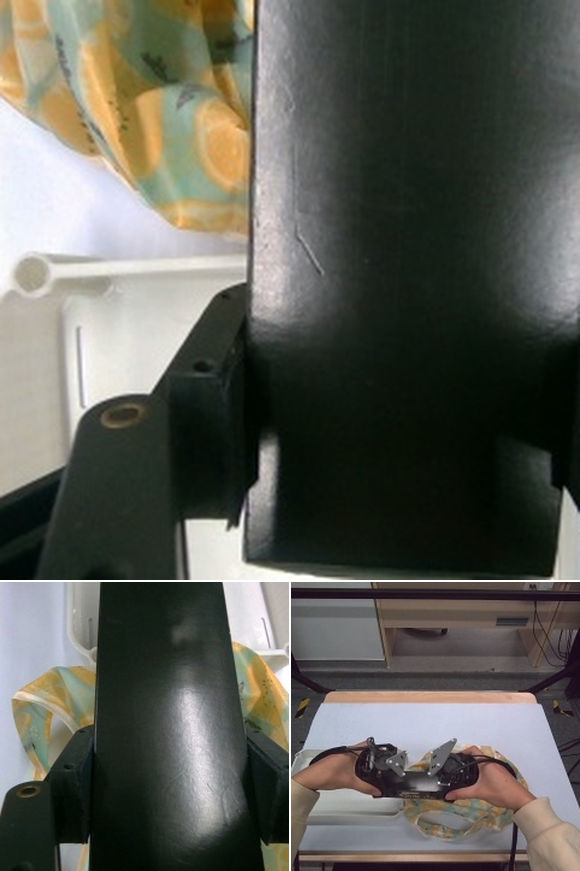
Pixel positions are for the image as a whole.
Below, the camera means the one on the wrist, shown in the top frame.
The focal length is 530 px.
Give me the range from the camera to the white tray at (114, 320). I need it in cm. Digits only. 22.7
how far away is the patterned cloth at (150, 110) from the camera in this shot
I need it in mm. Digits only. 142
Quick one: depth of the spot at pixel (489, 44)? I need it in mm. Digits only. 72
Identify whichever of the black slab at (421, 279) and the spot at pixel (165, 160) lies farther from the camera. spot at pixel (165, 160)
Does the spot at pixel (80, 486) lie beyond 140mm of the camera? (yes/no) No.
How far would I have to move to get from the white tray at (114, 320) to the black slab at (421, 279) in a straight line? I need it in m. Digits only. 0.177
